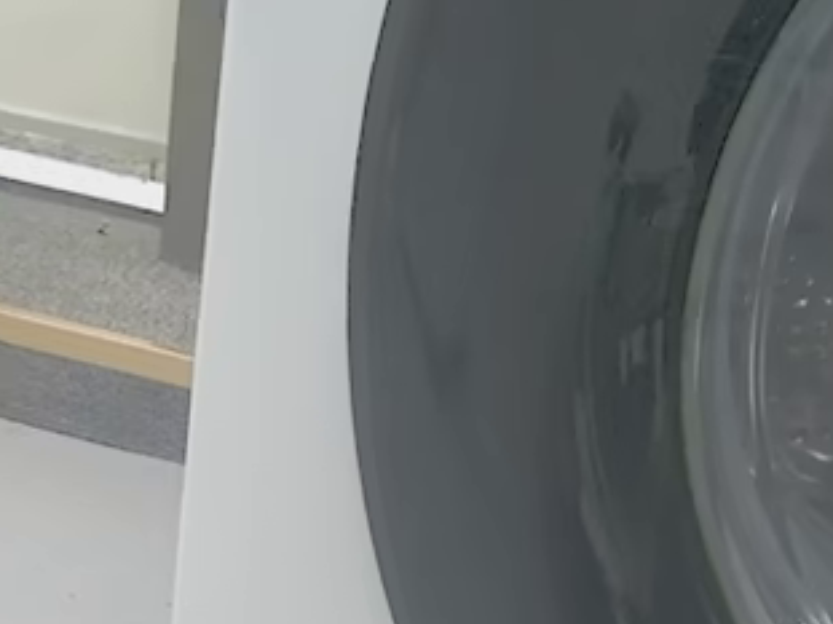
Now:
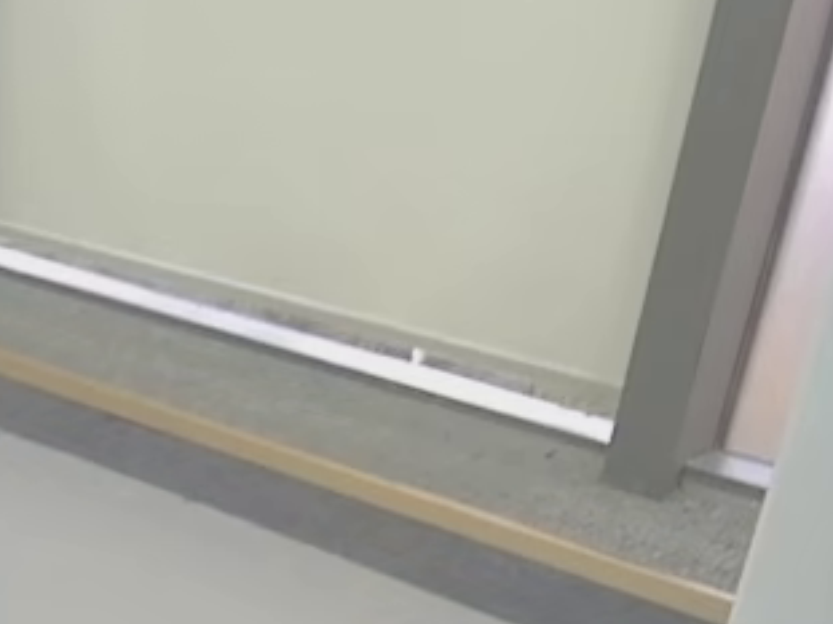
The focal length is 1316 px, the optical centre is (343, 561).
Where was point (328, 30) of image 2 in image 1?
out of view
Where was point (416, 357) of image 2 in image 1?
out of view
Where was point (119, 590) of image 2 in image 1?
out of view
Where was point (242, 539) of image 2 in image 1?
out of view
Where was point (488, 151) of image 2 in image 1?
out of view
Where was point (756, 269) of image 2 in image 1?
out of view
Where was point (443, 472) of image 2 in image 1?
out of view
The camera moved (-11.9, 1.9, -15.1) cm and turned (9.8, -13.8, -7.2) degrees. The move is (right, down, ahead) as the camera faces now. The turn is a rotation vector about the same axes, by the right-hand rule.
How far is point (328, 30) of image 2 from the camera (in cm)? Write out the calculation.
Same point in image 1: out of view, so can't triangulate
Depth ≈ 154.6 cm
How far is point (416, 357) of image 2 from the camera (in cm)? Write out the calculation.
Same point in image 1: out of view, so can't triangulate
Depth ≈ 162.0 cm
